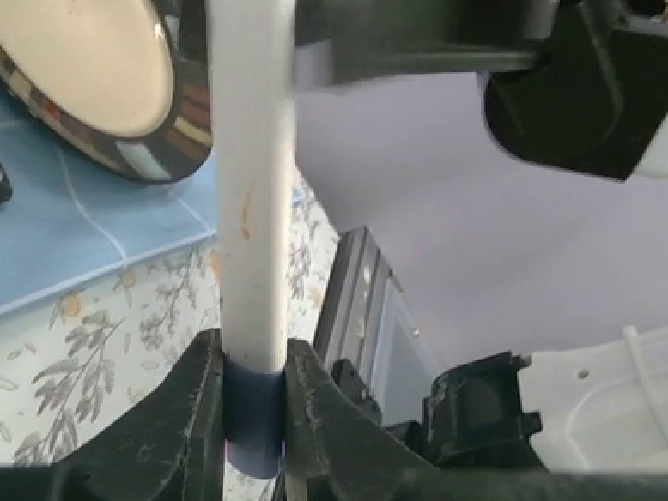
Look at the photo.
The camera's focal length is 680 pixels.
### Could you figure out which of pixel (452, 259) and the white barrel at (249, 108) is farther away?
My answer is pixel (452, 259).

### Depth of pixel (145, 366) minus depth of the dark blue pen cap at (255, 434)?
About 20.7 cm.

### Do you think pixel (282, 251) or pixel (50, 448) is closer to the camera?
The closer one is pixel (282, 251).

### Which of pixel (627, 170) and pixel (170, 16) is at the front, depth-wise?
Pixel (627, 170), I think.

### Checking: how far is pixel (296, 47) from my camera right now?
Roughly 9.4 cm.

